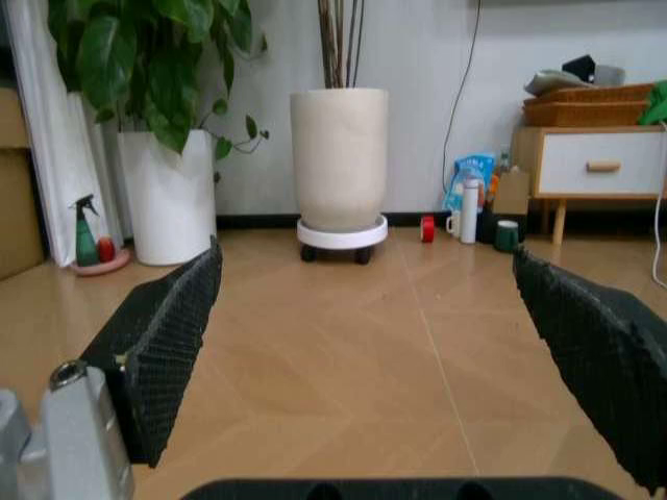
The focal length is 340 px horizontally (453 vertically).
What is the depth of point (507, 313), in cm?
101.0
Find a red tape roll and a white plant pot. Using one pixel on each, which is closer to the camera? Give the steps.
Red tape roll: at (427, 221), depth ≈ 158.9 cm
White plant pot: at (339, 124), depth ≈ 123.5 cm
Depths: 123.5 < 158.9
Closer: white plant pot
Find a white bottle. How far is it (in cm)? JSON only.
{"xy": [471, 186], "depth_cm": 150.8}
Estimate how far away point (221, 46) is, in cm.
146.2
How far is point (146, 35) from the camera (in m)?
1.222
